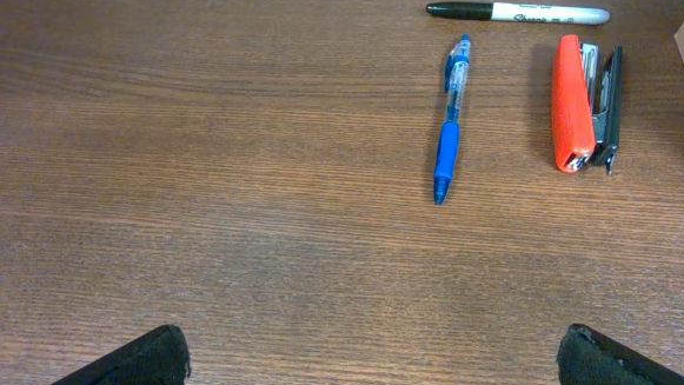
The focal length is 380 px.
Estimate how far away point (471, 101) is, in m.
0.26
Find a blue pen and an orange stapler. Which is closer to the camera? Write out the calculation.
Blue pen: at (456, 66), depth ≈ 26.8 cm
Orange stapler: at (584, 103), depth ≈ 23.0 cm
Comparison: 23.0 < 26.8
Closer: orange stapler
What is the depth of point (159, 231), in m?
0.23
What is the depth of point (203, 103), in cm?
27.7
